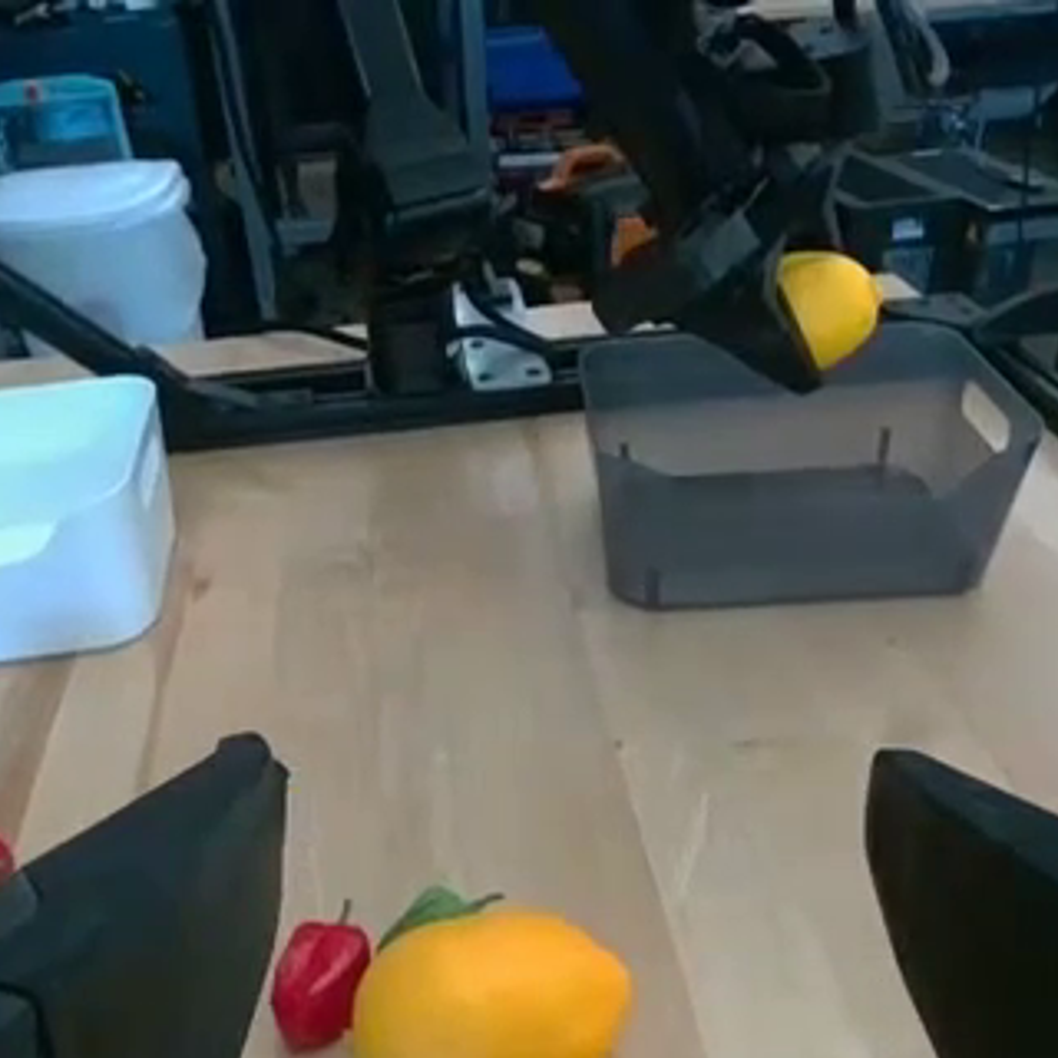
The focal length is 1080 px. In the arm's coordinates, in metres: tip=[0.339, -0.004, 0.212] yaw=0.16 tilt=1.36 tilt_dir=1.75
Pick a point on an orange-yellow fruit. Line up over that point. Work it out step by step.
Orange-yellow fruit: at (487, 1023)
Where the gripper would land: below the image
Error right in the image ~ -0.030 m
Error up in the image ~ 0.094 m
Image right, in the arm's axes = (cos(yaw), sin(yaw)) = (cos(0.16), sin(0.16)) = (0.987, 0.159)
Image up, in the arm's axes = (-sin(yaw), cos(yaw)) = (-0.159, 0.987)
Move = error right * image right + error up * image up = -0.030 * (0.987, 0.159) + 0.094 * (-0.159, 0.987) = (-0.045, 0.088) m
New position = tip + move = (0.339, -0.004) + (-0.045, 0.088) = (0.294, 0.084) m
Distance to move = sqrt((-0.045)**2 + 0.088**2) = 0.099 m
Lined up before moving (within 0.02 m)? 0.099 >= 0.02, so no
